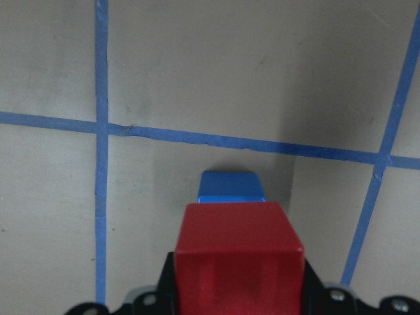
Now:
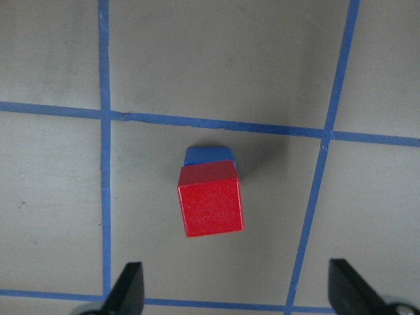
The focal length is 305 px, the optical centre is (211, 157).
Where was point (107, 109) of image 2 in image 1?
[104, 121]
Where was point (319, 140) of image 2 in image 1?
[372, 166]
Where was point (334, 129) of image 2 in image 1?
[392, 154]
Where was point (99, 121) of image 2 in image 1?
[94, 135]
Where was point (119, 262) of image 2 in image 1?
[115, 303]
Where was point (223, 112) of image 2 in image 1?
[250, 128]
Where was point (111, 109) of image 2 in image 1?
[110, 121]
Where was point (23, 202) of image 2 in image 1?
[2, 230]
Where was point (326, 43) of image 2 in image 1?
[388, 43]
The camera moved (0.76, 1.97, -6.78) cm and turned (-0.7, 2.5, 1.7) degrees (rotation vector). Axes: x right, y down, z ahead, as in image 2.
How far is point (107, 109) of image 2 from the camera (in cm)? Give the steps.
Match in image 1: (104, 121)
Lens distortion: small
With the camera's turn undone = (104, 121) rotated by (0.7, -2.5, -1.7) degrees = (88, 120)
Disparity in x = 88 − 107 = -19 px
Pixels from centre = 88 − 211 = -123 px
Depth = (focal length × move right − pixels from centre × move ahead) ÷ disparity = (305 × 0.76 − (-123) × (-6.78)) ÷ (-19) = (231.8 − 833.94) ÷ (-19) = -602.14 ÷ (-19) = 31.7 cm
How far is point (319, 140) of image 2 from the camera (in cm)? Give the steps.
Match in image 1: (372, 166)
Lens distortion: small
With the camera's turn undone = (372, 166) rotated by (0.7, -2.5, -1.7) degrees = (355, 158)
Disparity in x = 355 − 319 = 36 px
Pixels from centre = 355 − 211 = 144 px
Depth = (focal length × move right − pixels from centre × move ahead) ÷ disparity = (305 × 0.76 − 144 × (-6.78)) ÷ 36 = (231.8 − (-976.32)) ÷ 36 = 1208.12 ÷ 36 = 33.6 cm
